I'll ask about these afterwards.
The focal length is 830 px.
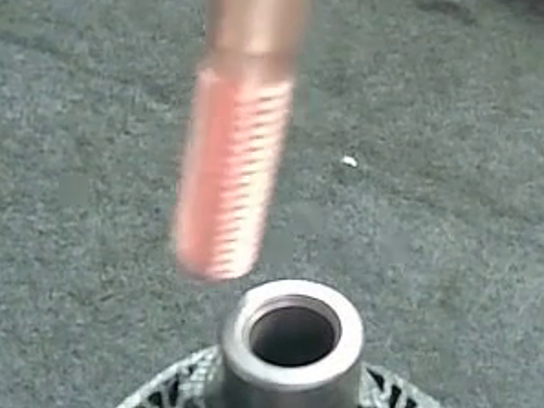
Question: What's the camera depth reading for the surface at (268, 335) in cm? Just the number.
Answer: 11.5

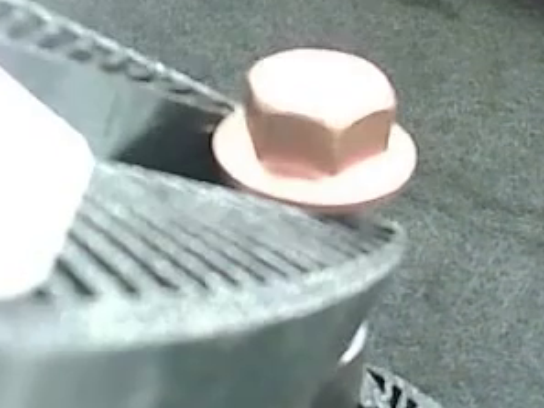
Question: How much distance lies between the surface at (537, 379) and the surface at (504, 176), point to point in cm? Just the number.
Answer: 5.8

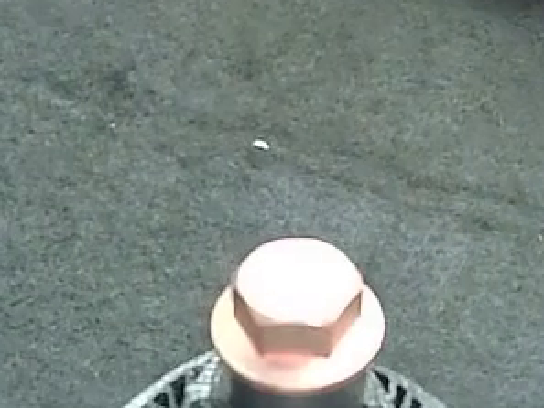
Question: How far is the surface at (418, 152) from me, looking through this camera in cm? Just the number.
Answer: 22.2

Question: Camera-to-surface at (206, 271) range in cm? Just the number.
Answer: 20.6

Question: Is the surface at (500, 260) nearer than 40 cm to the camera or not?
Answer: Yes.

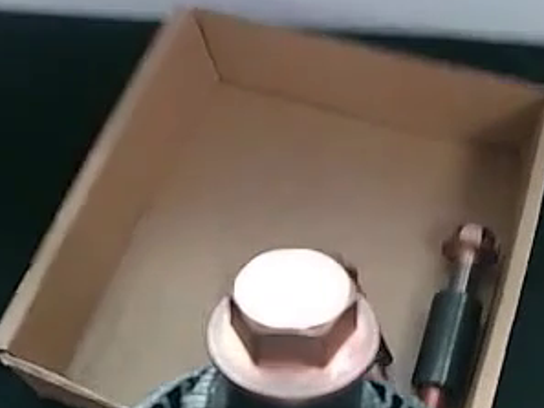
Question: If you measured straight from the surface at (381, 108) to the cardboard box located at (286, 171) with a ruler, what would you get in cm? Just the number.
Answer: 4.8

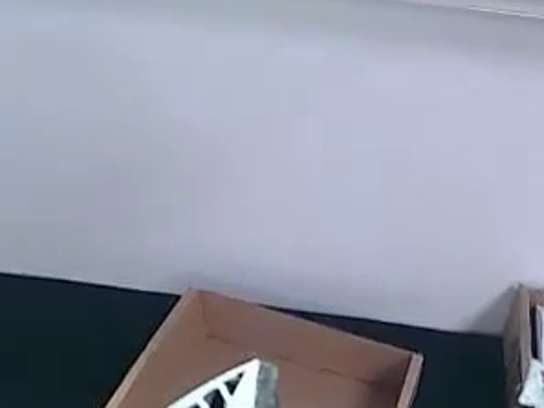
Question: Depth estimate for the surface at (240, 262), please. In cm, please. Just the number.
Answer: 55.3

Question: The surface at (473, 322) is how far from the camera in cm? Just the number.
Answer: 55.6

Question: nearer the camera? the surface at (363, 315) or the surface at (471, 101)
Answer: surface at (471, 101)

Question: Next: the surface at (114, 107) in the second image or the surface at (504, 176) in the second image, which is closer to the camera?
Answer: surface at (114, 107) in the second image

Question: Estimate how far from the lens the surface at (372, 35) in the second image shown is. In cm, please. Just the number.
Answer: 24.9

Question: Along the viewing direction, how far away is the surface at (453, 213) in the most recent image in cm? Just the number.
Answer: 50.4

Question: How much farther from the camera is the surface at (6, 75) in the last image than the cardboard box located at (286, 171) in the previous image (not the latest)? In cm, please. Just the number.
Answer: 13.8

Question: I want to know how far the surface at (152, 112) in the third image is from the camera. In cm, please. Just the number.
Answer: 22.8

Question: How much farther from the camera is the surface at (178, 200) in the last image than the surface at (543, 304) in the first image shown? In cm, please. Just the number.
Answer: 32.6

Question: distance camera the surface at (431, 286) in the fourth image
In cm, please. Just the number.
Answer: 31.3

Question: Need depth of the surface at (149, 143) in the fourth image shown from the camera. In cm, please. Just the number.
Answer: 33.5

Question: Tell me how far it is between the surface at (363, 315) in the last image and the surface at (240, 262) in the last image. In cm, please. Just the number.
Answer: 9.3

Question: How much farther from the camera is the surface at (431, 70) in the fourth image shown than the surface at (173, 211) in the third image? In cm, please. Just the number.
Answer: 11.4

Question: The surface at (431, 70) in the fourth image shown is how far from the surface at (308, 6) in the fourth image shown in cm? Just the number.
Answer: 7.4

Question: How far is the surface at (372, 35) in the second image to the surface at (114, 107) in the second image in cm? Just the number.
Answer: 16.6

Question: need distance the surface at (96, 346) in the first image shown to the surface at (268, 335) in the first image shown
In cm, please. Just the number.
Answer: 9.2

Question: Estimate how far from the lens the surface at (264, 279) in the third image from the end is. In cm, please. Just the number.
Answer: 10.6

